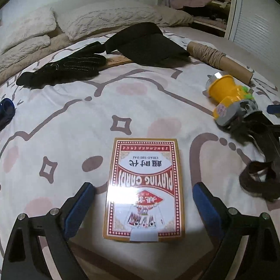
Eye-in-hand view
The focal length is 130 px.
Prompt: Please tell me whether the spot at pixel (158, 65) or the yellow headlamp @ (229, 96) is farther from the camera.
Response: The spot at pixel (158, 65) is more distant.

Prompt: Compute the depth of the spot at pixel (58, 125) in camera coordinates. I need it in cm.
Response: It's roughly 15.7 centimetres from the lens.

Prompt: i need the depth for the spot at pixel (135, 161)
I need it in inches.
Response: Around 4.6 inches.

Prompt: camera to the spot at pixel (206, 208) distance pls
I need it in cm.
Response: Around 7.6 centimetres.

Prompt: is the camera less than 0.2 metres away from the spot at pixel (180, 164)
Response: yes

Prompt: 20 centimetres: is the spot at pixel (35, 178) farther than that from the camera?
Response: no

